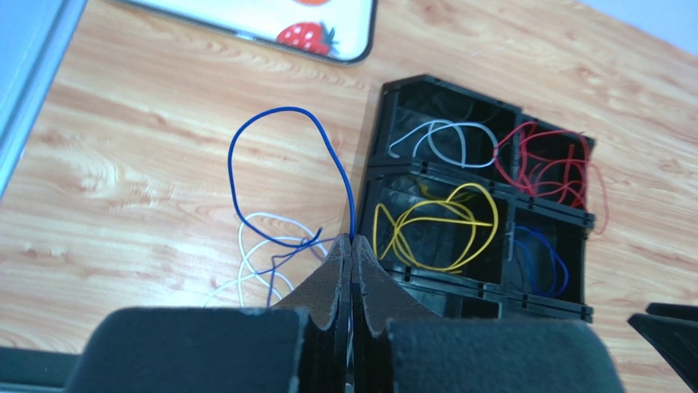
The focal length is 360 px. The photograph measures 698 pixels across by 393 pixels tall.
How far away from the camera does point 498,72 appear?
0.570 metres

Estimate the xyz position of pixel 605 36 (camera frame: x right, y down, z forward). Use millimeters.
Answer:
(476, -309, 662)

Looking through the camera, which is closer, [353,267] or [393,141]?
[353,267]

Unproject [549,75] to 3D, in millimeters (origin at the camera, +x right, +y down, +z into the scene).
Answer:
(336, -214, 602)

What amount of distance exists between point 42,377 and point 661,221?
2.941 ft

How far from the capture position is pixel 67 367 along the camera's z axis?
345mm

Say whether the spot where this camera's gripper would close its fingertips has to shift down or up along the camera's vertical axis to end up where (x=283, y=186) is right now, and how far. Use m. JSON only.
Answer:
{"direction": "up", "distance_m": 0.035}

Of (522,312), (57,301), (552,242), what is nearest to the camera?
(57,301)

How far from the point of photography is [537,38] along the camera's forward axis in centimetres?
60.9

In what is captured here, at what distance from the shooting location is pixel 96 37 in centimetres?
40.4

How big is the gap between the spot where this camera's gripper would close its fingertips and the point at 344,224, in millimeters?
300

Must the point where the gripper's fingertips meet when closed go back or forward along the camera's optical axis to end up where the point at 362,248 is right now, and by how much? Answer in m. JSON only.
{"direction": "back", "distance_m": 0.024}

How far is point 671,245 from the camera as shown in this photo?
61.3cm

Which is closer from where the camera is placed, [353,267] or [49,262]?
[353,267]

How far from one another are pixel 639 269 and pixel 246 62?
2.261 ft

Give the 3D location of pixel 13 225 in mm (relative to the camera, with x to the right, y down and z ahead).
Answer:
(-340, 26, 350)

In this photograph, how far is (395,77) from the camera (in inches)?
20.11

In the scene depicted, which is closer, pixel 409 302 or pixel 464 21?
pixel 409 302

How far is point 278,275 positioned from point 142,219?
16.1cm

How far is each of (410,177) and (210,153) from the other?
23.9 cm

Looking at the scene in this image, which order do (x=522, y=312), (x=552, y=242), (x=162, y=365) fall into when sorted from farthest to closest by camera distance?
(x=552, y=242) → (x=522, y=312) → (x=162, y=365)

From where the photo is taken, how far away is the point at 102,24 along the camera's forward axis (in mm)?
409

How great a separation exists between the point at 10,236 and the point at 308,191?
0.995ft

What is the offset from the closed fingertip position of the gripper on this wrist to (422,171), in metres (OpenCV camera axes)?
(0.079, -0.051, 0.255)

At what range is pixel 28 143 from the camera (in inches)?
14.42

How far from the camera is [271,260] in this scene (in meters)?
0.415

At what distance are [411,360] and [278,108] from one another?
45.1cm
